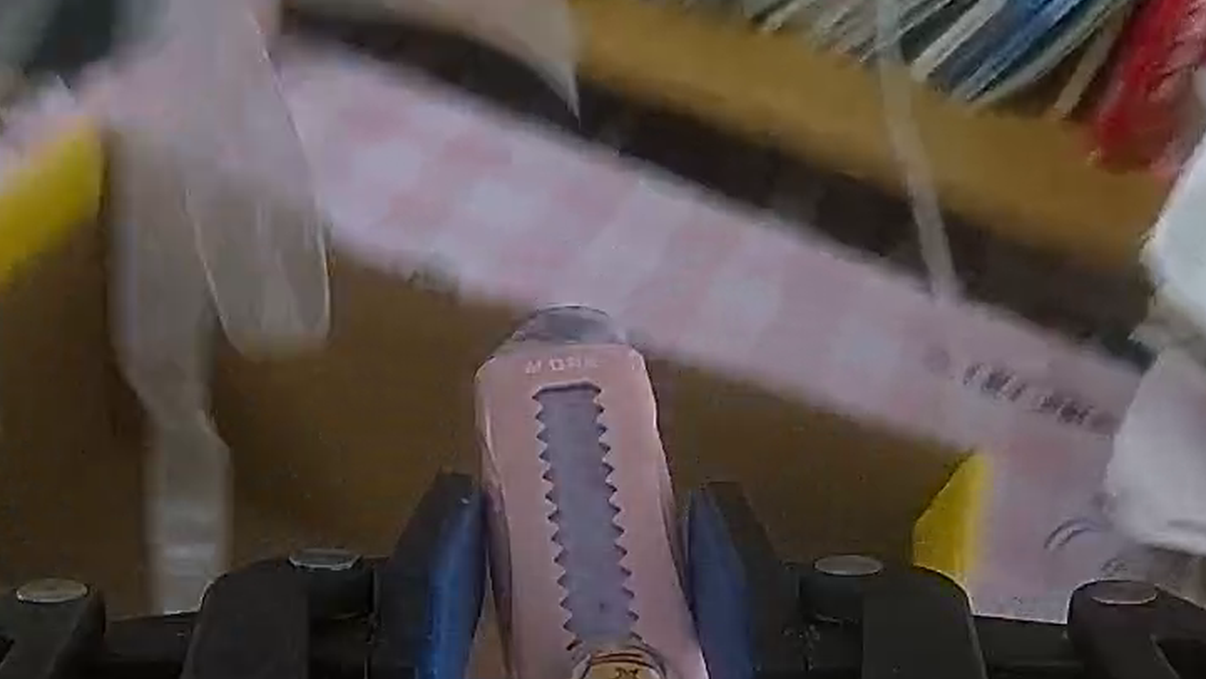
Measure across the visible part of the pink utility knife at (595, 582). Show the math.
Actual size ≈ 1.8 cm
Edge pixels: (498, 595), (679, 572)
Apparent size = √((679 - 498)² + (595 - 572)²) = 182 px
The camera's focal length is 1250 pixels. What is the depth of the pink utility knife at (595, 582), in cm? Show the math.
Distance = focal length × actual size / apparent size = 1250 × 1.8 / 182 = 12.4 cm
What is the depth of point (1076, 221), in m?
0.530
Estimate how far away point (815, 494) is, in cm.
28.7
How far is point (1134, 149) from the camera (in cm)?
56.2
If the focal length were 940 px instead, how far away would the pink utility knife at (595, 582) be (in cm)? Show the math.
Distance = focal length × actual size / apparent size = 940 × 1.8 / 182 = 9.3 cm
